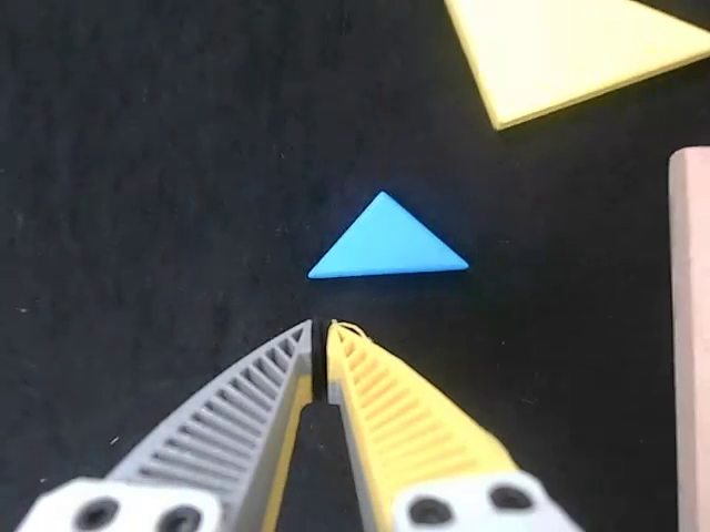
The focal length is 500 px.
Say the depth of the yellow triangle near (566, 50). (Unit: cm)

15.6 cm

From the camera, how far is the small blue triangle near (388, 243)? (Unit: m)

0.151 m

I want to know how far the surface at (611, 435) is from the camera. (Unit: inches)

5.9 in

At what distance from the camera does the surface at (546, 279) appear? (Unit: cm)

15.5 cm

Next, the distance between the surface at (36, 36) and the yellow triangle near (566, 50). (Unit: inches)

7.0 in

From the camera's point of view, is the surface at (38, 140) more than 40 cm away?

Nope

